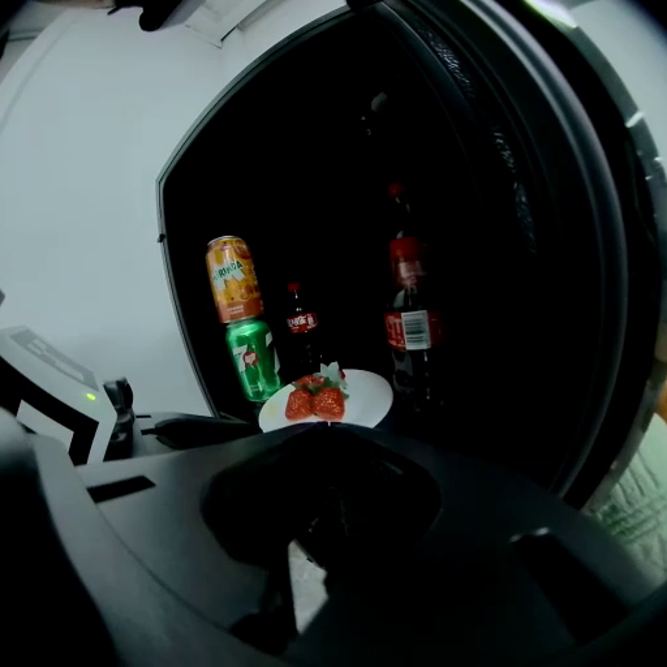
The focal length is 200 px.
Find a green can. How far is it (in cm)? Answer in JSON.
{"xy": [253, 353], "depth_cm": 24.5}
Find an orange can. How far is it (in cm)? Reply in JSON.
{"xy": [229, 261], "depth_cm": 22.2}
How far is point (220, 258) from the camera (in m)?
0.220
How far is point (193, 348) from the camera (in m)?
0.235
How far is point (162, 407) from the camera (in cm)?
43.2
